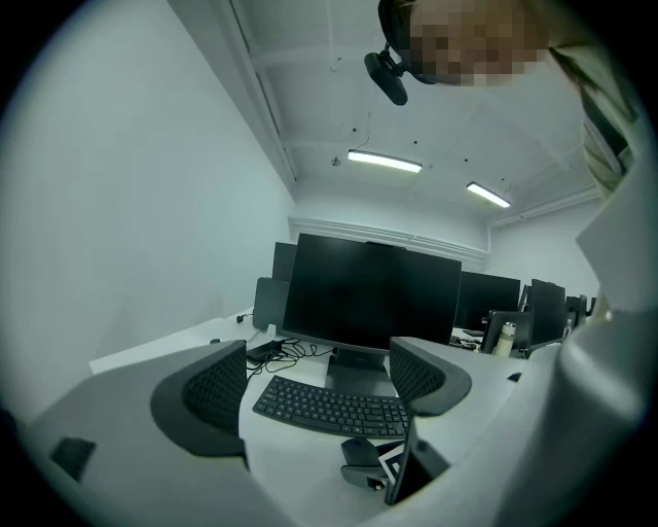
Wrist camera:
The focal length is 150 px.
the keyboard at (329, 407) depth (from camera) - 0.29 m
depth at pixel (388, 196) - 3.42 m
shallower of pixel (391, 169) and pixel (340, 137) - pixel (340, 137)
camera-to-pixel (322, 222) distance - 3.33 m
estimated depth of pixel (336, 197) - 3.52 m
